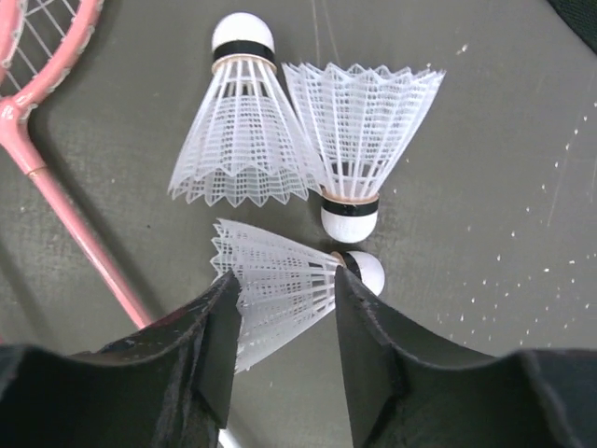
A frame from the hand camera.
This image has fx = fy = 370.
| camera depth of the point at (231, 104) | 14.6 cm |
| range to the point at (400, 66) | 17.9 cm |
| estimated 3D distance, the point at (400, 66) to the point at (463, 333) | 14.8 cm |
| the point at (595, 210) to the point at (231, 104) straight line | 20.5 cm |
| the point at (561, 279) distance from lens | 20.7 cm |
